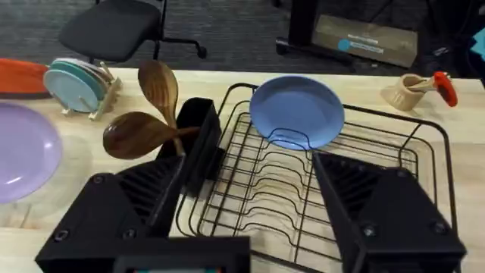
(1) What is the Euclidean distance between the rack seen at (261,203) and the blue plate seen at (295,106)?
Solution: Looks like 19.5 centimeters.
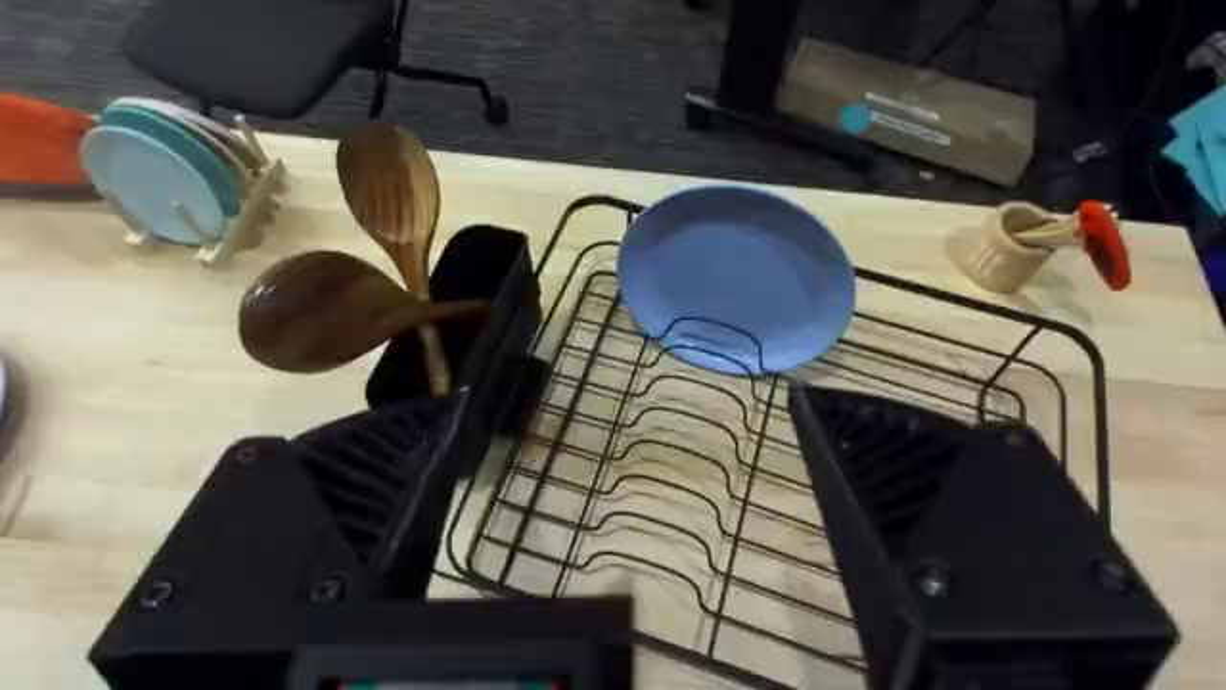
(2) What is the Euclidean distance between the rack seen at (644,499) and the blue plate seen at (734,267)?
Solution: Looks like 18.7 centimeters.
